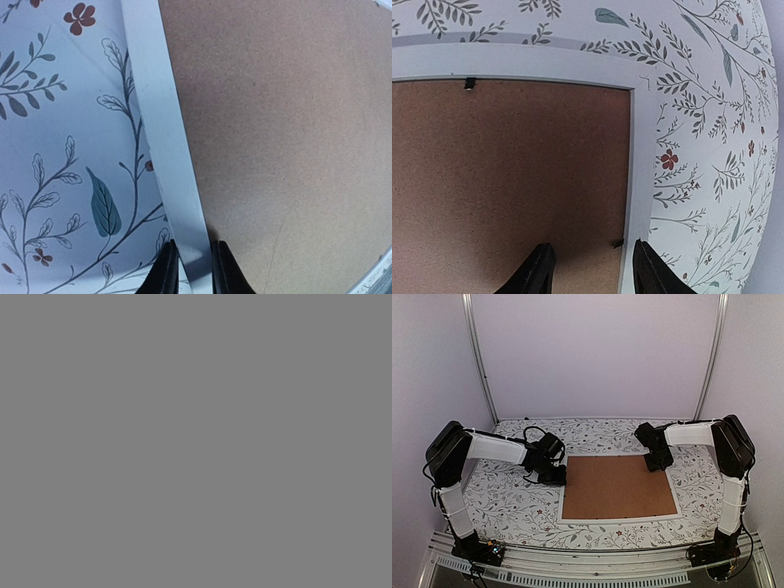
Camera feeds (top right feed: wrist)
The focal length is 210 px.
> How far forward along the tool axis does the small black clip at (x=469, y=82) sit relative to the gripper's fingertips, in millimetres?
Still 19 millimetres.
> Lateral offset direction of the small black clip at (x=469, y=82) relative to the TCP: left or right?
Left, no doubt.
